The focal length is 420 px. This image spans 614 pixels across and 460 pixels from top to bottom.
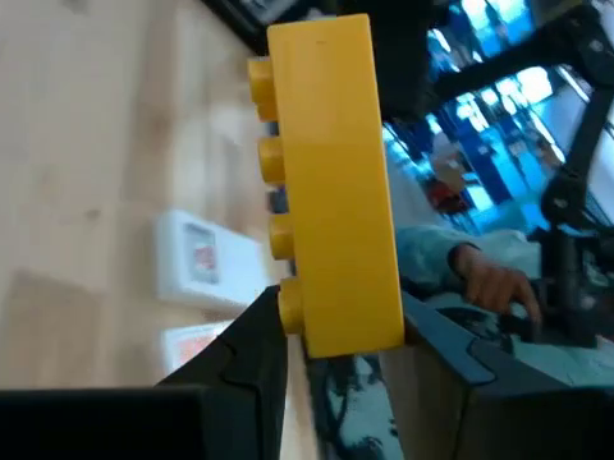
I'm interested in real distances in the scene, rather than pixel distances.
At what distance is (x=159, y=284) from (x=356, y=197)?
21.1 centimetres

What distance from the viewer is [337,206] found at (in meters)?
0.078

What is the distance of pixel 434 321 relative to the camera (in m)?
0.083

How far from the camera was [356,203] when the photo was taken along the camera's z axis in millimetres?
78

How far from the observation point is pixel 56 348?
19.2 centimetres

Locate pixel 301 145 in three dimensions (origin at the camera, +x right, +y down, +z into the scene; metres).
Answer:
(-0.001, -0.016, 0.077)

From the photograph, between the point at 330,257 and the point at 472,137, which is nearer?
the point at 330,257

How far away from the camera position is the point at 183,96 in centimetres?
38.8

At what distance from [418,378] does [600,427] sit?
0.039 metres

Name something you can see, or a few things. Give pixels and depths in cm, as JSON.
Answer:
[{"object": "brick", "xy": [340, 325], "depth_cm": 7.8}]

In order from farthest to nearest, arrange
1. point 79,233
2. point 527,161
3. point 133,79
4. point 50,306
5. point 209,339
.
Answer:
point 527,161
point 133,79
point 209,339
point 79,233
point 50,306

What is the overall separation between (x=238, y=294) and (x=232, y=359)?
0.230 meters

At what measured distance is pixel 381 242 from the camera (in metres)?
0.079

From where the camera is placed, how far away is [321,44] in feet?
0.249

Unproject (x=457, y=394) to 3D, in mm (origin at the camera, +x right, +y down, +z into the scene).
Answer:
(22, 24, 61)

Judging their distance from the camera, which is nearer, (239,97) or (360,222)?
(360,222)

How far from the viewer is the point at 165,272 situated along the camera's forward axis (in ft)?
0.844

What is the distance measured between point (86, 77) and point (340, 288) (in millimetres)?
296
